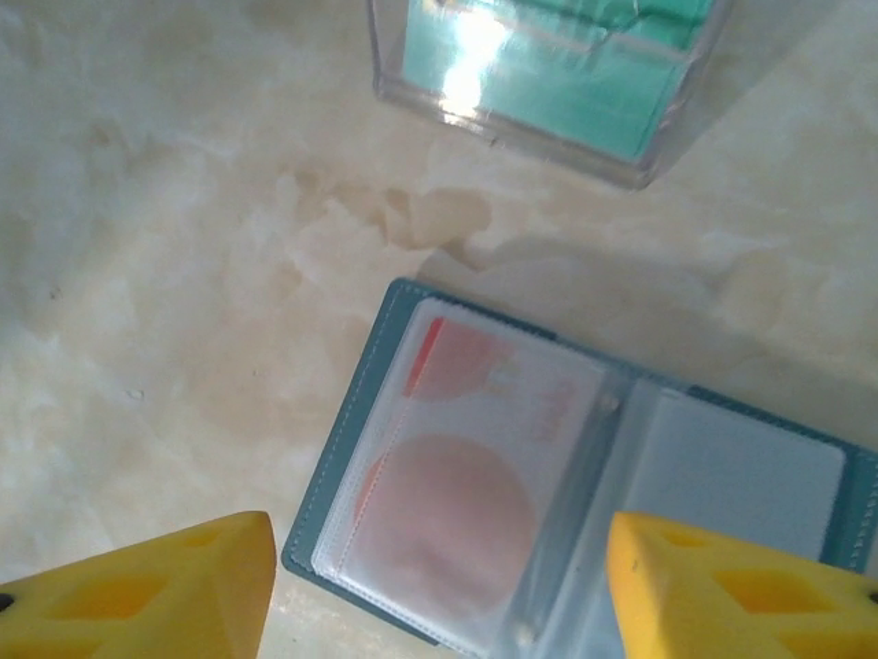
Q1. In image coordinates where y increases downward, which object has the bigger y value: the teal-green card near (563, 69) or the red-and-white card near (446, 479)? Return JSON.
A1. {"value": "the red-and-white card"}

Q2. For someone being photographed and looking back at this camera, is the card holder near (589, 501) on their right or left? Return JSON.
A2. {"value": "left"}

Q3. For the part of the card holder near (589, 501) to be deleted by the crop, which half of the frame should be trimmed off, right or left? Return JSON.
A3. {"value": "right"}

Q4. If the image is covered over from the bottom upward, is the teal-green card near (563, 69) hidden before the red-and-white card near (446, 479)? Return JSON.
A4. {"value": "no"}

